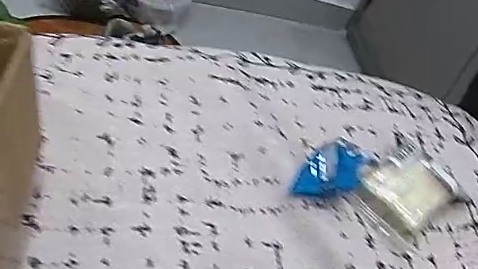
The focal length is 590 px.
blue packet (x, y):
(324, 171)
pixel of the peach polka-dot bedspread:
Not visible.
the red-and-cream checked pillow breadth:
No red-and-cream checked pillow in view.
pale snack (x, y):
(410, 190)
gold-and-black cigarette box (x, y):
Gold-and-black cigarette box not visible.
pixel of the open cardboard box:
(5, 174)
